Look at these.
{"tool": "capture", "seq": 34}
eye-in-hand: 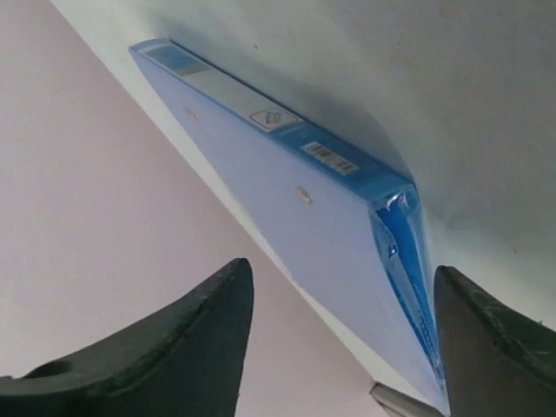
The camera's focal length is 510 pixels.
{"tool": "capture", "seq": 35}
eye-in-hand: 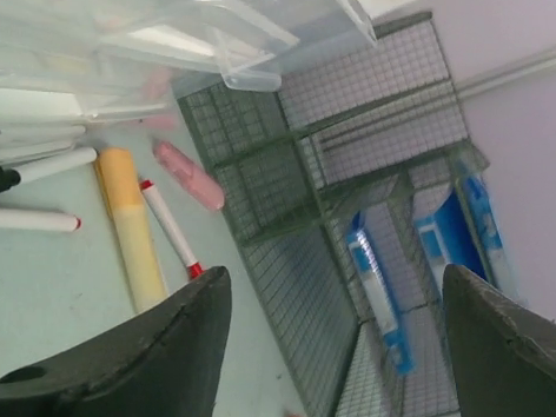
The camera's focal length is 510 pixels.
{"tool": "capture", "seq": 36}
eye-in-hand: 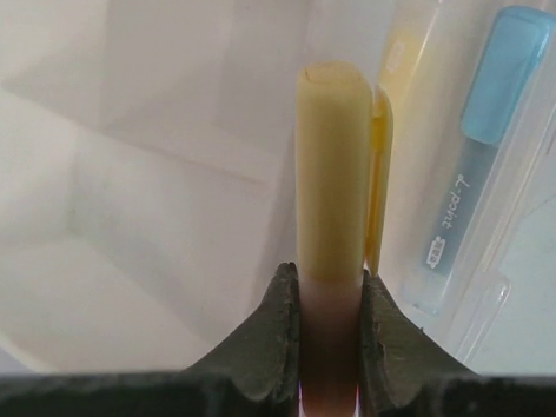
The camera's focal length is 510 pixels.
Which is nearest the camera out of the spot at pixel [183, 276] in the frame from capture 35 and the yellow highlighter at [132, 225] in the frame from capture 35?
yellow highlighter at [132, 225] in the frame from capture 35
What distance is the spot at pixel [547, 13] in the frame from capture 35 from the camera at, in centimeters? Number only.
79.6
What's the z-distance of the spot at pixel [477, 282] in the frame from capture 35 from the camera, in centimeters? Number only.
11.7
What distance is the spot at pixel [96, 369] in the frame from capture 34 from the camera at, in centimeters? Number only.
7.8
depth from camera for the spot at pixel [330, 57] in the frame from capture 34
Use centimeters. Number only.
14.4
